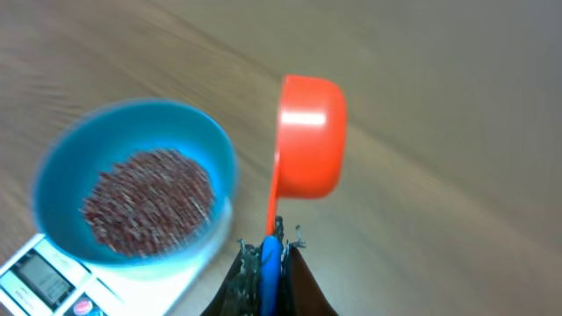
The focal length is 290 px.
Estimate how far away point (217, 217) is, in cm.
29.7
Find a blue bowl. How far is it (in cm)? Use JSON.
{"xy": [145, 124], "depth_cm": 31.0}
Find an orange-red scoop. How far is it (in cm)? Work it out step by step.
Pixel: (311, 115)
Edge pixels: (275, 154), (341, 161)
Size in pixels = √((341 - 275)² + (161 - 154)²) = 66 px
Actual size ≈ 2.9 cm
Depth = focal length · actual size / size in pixels = 290 · 2.9 / 66 = 12.7 cm
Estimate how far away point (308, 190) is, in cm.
12.5
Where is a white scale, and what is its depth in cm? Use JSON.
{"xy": [51, 285], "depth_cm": 26.8}
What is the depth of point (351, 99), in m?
0.438
